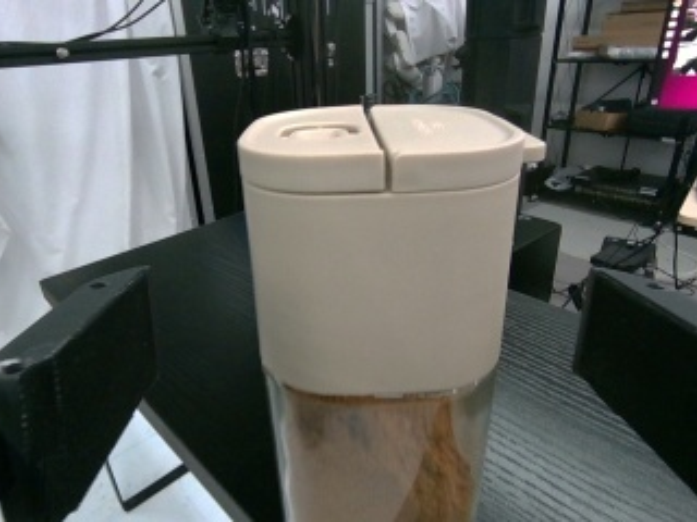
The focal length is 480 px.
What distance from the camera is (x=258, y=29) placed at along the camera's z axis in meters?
1.198

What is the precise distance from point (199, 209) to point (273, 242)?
6.460ft

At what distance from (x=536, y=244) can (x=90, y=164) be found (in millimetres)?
1573

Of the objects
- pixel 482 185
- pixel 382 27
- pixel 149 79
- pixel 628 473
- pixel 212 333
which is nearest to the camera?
pixel 482 185

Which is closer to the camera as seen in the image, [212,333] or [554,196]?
[212,333]

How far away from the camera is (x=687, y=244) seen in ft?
7.762

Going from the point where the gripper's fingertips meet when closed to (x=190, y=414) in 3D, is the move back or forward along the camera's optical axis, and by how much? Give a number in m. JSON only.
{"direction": "forward", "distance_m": 0.090}

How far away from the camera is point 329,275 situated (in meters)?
0.093

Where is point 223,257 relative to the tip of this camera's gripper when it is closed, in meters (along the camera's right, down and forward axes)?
(-0.095, -0.009, 0.231)

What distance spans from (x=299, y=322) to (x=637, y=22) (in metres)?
3.023

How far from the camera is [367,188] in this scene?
0.085m

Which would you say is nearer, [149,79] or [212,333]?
[212,333]

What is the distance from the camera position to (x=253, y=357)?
0.236 metres

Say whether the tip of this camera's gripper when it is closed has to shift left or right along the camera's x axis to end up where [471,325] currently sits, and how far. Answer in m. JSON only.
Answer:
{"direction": "right", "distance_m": 0.023}

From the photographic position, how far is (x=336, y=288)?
94mm

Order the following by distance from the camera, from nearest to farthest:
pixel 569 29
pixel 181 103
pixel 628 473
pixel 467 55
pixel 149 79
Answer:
pixel 628 473
pixel 149 79
pixel 181 103
pixel 467 55
pixel 569 29

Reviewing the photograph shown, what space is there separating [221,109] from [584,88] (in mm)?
2261

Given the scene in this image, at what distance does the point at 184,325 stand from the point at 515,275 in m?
1.507

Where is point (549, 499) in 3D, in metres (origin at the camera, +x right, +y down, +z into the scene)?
(0.069, 0.082, 0.165)

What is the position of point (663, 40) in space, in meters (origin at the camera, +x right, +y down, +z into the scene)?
(0.806, -0.568, 1.252)

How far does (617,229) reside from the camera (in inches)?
102.45

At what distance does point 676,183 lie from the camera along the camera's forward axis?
8.280 feet

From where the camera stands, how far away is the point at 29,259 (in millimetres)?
1537

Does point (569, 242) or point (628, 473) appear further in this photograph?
point (569, 242)

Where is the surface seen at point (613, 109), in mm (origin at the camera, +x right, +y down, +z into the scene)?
(1439, -827, 2649)

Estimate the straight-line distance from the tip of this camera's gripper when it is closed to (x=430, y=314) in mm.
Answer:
22

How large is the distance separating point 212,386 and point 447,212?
16.8 cm
